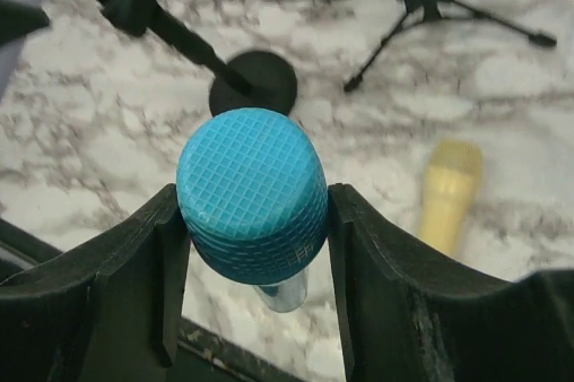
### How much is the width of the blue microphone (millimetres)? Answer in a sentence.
The blue microphone measures 39 millimetres across.

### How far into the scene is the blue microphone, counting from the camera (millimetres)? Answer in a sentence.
From where the picture was taken, the blue microphone is about 110 millimetres away.

